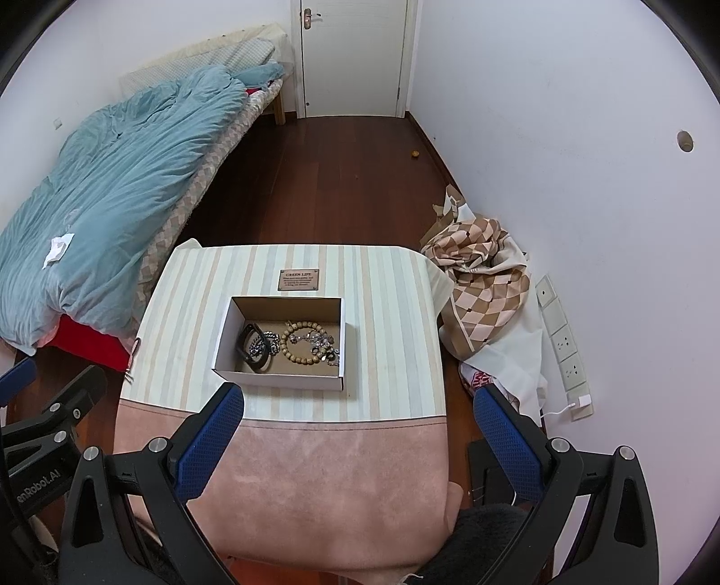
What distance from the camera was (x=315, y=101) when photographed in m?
1.85

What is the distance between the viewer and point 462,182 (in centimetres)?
125.8

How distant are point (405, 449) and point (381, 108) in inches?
98.34

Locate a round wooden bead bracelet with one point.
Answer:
[303, 343]

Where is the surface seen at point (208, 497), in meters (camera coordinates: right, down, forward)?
(-0.224, 0.286, 0.295)

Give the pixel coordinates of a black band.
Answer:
(253,345)

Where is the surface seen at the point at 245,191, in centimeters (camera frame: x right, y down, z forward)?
(-63.0, -64.6, 137.4)

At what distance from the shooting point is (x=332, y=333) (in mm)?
449

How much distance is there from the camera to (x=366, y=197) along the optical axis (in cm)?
135.2

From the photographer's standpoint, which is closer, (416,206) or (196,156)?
(196,156)

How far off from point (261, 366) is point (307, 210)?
1.05 m

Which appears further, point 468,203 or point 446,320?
point 468,203

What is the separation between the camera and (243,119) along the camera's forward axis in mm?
1022

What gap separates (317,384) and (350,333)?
11.3 cm

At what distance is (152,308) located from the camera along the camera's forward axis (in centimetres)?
46.1

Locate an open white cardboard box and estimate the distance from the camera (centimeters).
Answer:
[279,379], 35.5 centimeters

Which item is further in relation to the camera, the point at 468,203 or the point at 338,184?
the point at 338,184

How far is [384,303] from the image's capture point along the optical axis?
486 mm

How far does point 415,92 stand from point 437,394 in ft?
7.55

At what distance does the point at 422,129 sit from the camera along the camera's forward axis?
173.9cm
